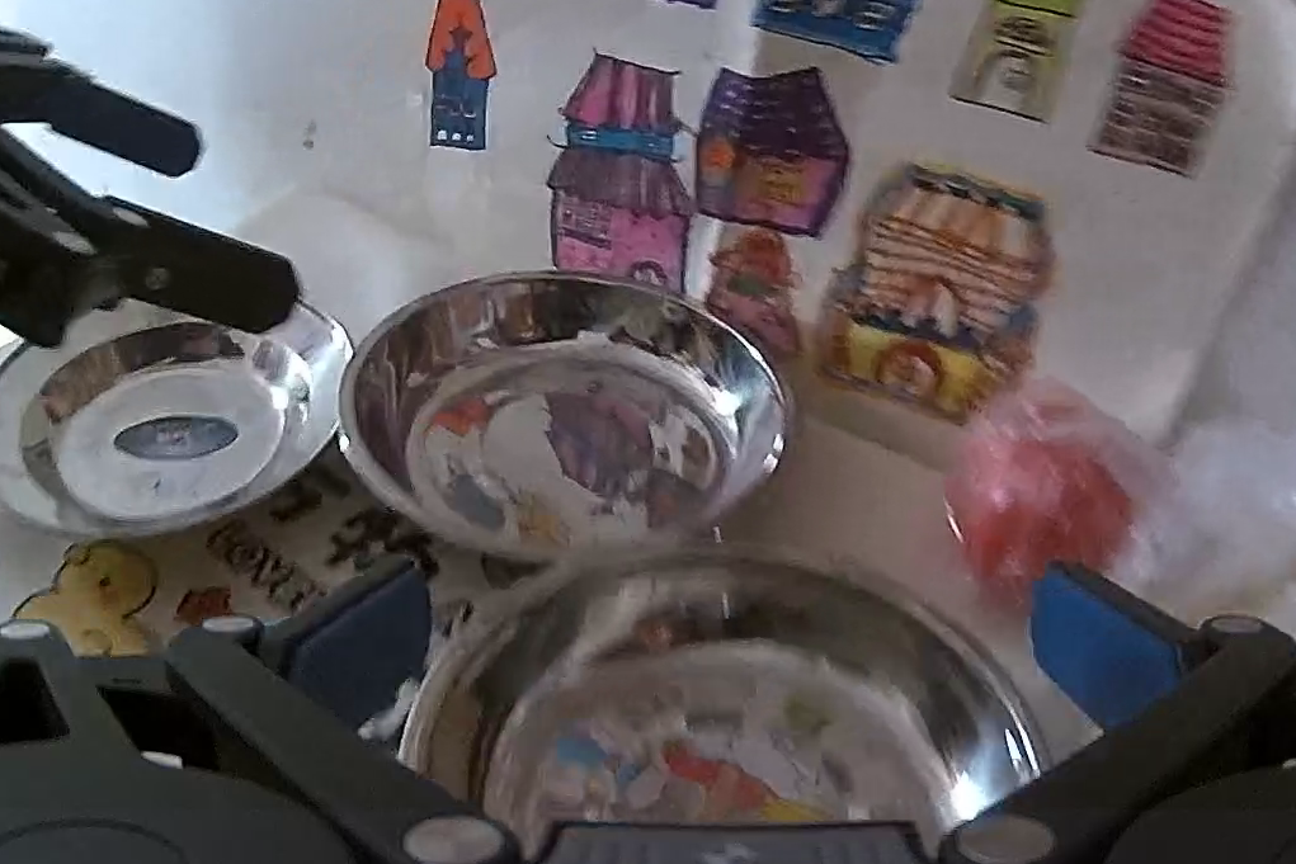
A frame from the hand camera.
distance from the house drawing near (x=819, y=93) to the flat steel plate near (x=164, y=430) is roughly 0.291 m
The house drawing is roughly 0.064 m across.
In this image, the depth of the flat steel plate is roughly 0.323 m.
